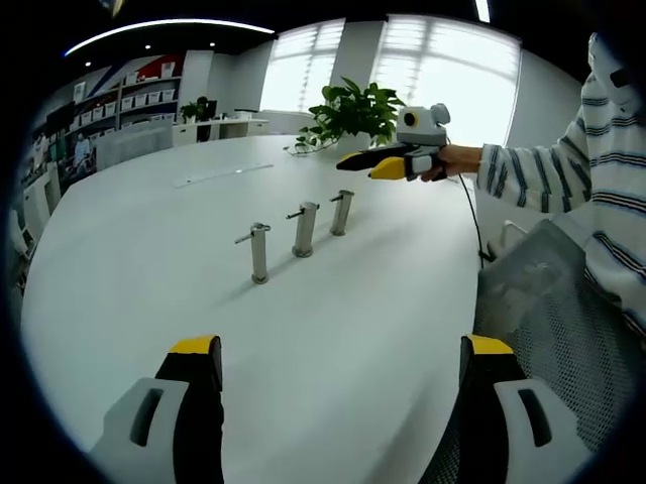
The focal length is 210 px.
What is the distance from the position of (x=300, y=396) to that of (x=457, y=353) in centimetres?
15.9

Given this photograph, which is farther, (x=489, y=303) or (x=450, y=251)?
(x=450, y=251)

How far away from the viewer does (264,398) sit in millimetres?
117

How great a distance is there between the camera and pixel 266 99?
10.244 feet

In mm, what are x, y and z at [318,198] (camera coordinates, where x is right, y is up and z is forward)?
(-38, 97, 420)

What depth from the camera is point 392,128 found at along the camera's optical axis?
815mm

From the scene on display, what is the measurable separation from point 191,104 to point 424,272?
3.357 m

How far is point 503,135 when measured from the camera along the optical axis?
1546 mm

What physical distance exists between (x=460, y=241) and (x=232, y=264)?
421 mm

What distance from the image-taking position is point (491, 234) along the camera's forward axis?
6.619ft

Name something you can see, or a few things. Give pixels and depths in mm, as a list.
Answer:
- potted plant (348, 112): 715 mm

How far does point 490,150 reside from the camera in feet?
0.888

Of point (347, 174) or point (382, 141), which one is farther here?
point (382, 141)

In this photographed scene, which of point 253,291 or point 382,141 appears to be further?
point 382,141

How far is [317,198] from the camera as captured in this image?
0.419 m

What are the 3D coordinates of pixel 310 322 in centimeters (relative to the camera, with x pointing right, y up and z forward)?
(-2.4, -6.8, 18.4)

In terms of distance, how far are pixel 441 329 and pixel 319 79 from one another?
3472 mm

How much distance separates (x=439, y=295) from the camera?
24.6cm
